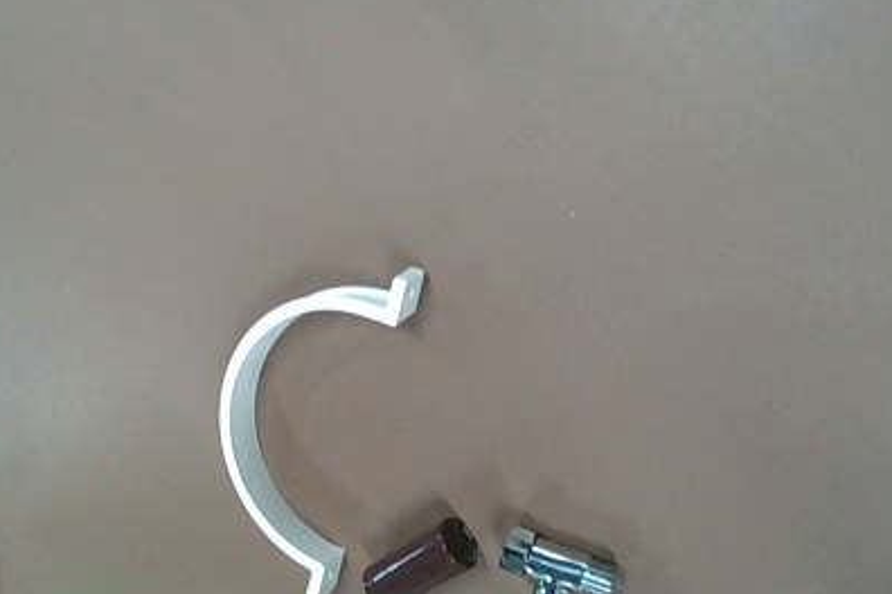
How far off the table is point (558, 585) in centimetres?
1.6 cm.

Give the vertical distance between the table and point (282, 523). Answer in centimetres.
1.6 cm.

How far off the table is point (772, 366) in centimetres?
0.0 cm.

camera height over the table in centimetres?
41.2 cm.

